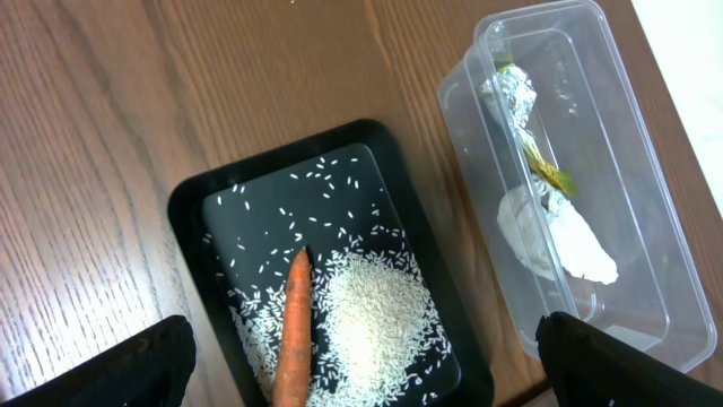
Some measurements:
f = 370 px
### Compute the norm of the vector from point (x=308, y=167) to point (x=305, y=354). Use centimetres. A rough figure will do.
16 centimetres

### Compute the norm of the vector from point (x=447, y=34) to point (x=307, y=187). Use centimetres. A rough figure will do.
22 centimetres

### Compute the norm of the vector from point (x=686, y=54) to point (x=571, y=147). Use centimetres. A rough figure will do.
23 centimetres

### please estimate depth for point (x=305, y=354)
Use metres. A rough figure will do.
0.29 metres

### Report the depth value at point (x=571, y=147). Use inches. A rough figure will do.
14 inches

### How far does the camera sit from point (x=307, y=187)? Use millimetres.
323 millimetres

